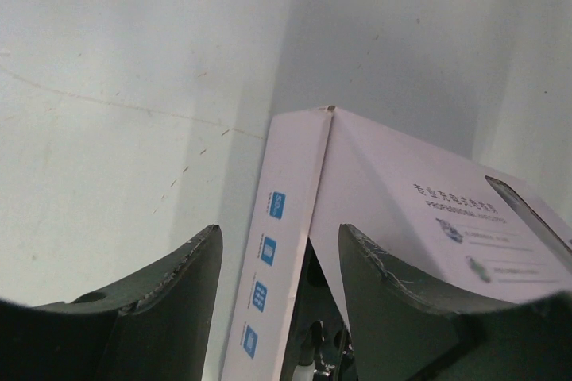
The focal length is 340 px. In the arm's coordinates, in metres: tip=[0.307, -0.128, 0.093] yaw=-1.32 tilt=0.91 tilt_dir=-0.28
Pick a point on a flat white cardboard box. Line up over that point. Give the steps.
Flat white cardboard box: at (373, 182)
Where the gripper would land: (208, 207)
Error right in the picture ≈ 0.046 m
Error up in the picture ≈ 0.021 m
Picture right, in the arm's axes = (cos(yaw), sin(yaw)) = (cos(-1.32), sin(-1.32)) = (0.248, -0.969)
Picture up, in the arm's axes = (-sin(yaw), cos(yaw)) = (0.969, 0.248)
Move = error right * picture right + error up * picture up = 0.046 * (0.248, -0.969) + 0.021 * (0.969, 0.248) = (0.032, -0.039) m
Goal = tip + move = (0.307, -0.128) + (0.032, -0.039) = (0.339, -0.167) m
Distance to move = sqrt(0.032^2 + (-0.039)^2) = 0.050 m
Lined up already (within 0.02 m)? 0.050 >= 0.02, so no
